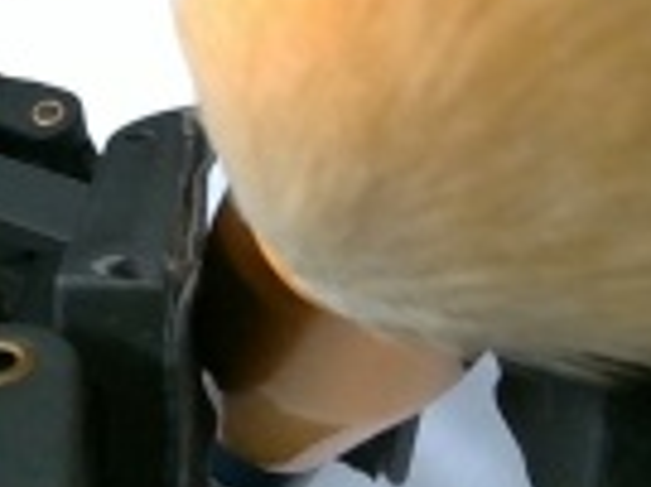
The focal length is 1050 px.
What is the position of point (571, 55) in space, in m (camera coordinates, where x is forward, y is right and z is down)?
(0.051, 0.012, -0.009)

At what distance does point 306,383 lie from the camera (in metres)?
0.093

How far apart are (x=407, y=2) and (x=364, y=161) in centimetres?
1.1

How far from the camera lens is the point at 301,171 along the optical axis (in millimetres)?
62

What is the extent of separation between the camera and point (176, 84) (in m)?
0.344

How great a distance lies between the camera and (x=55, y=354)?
0.070 m

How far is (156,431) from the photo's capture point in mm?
78

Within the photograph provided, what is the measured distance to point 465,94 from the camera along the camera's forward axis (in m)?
0.054

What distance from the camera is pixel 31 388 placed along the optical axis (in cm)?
6.7

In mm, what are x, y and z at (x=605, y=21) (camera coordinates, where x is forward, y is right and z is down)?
(49, 13, -10)

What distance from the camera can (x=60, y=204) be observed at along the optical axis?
14.4 cm

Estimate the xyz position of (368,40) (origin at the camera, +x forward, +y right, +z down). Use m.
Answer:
(0.054, 0.002, -0.011)

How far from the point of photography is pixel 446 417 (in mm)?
217
